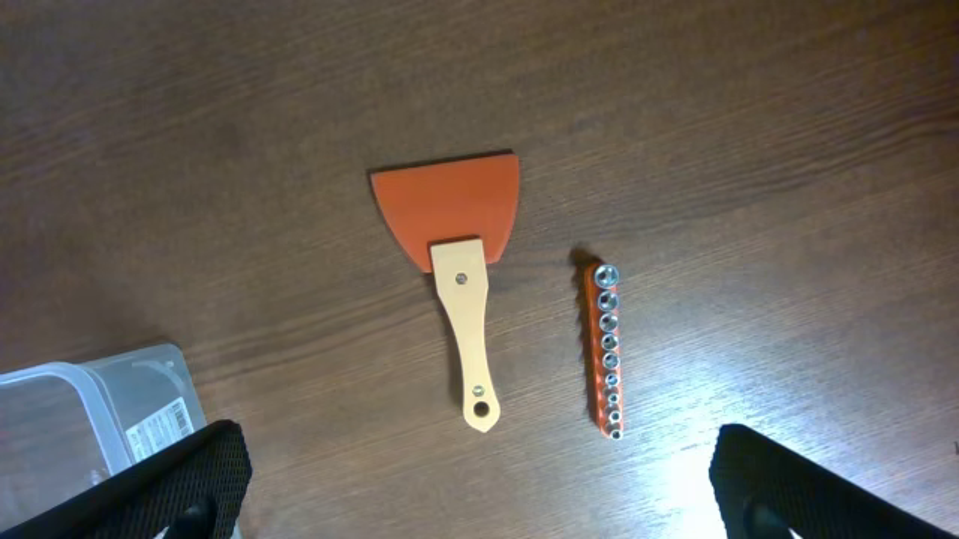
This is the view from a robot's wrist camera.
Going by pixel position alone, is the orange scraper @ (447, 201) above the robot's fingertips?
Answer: yes
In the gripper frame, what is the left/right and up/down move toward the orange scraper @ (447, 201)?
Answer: left 2.0 centimeters, down 2.3 centimeters
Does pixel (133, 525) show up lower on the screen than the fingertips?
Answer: yes
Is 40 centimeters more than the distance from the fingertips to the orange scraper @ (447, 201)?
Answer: yes
